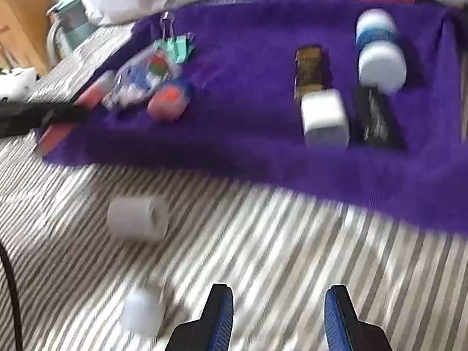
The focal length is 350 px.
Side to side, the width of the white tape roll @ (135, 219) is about 2.7 cm.
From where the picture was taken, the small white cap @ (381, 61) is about 23.3 cm away.
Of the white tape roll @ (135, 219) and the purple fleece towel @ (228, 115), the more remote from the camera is the purple fleece towel.
